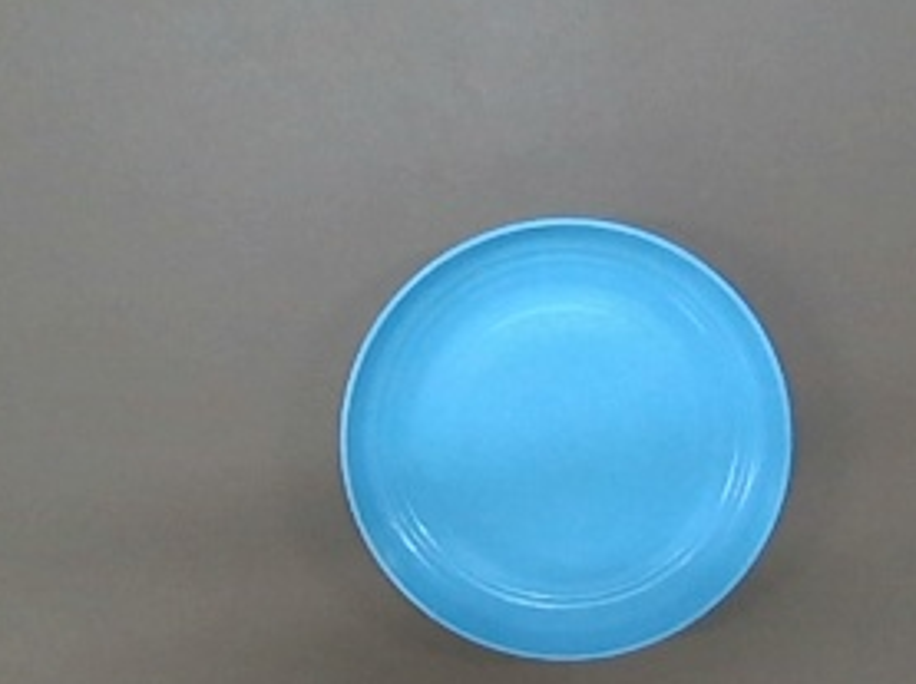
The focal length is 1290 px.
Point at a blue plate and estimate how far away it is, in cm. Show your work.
Pixel: (567, 411)
Edge pixels: (342, 439), (788, 439)
Apparent span = 788 - 342 = 446 px
Physical span ≈ 19.5 cm
Depth = focal length * physical span / apparent span = 1290 * 19.5 / 446 = 56.4 cm
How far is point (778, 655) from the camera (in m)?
0.60
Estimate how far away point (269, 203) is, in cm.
57.2
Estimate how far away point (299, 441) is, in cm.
58.6
